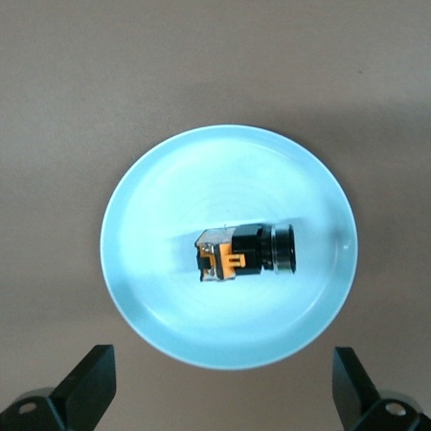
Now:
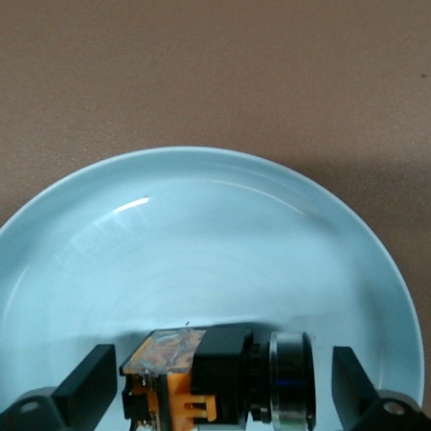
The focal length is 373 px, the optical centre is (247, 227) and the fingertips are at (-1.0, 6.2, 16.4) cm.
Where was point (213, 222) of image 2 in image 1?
[237, 166]
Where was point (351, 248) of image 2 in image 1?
[315, 176]
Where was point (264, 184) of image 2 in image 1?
[265, 143]
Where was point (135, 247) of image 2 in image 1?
[193, 182]
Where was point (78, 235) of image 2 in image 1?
[161, 176]
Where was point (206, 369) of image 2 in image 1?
[239, 242]
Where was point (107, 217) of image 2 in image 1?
[176, 166]
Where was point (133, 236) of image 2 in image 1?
[191, 176]
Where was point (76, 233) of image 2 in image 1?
[159, 176]
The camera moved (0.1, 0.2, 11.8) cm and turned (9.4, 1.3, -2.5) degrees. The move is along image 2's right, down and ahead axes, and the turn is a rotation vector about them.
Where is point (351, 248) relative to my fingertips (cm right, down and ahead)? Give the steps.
In image 1: (315, 176)
Lens distortion: small
Without the rotation = (315, 176) rotated by (-9.4, -1.3, 2.5) degrees = (307, 240)
Disparity in x = 307 - 351 = -44 px
Pixels from centre = 307 - 247 = 60 px
Depth = (focal length * move right - pixels from centre * move ahead) / disparity = (373 * 0.1 - 60 * 11.8) / (-44) = (37.3 - 708) / (-44) = -670.7 / (-44) = 15.2 cm
Right of the camera = (x - centre x) * depth / focal length = (351 - 247) * 15.2 / 373 = 4.2 cm
Down from the camera = (y - centre y) * depth / focal length = (248 - 227) * 15.2 / 373 = 0.9 cm
Offset = (right, down, depth) - fingertips = (4.2, 0.9, 15.2) - (-1.0, 6.2, 16.4) = (5.2, -5.3, -1.2) cm
Between the fingers? no
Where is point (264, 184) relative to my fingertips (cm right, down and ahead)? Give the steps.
In image 1: (265, 143)
Lens distortion: small
Without the rotation = (265, 143) rotated by (-9.4, -1.3, 2.5) degrees = (258, 206)
Disparity in y = 206 - 184 = 22 px
Pixels from centre = 206 - 227 = -21 px
Depth = (focal length * move down - pixels from centre * move ahead) / disparity = (373 * 0.2 - (-21) * 11.8) / 22 = (74.6 - (-247.8)) / 22 = 322.4 / 22 = 14.7 cm
Right of the camera = (x - centre x) * depth / focal length = (264 - 247) * 14.7 / 373 = 0.7 cm
Down from the camera = (y - centre y) * depth / focal length = (184 - 227) * 14.7 / 373 = -1.7 cm
Offset = (right, down, depth) - fingertips = (0.7, -1.7, 14.7) - (-1.0, 6.2, 16.4) = (1.7, -7.9, -1.7) cm
Between the fingers? no
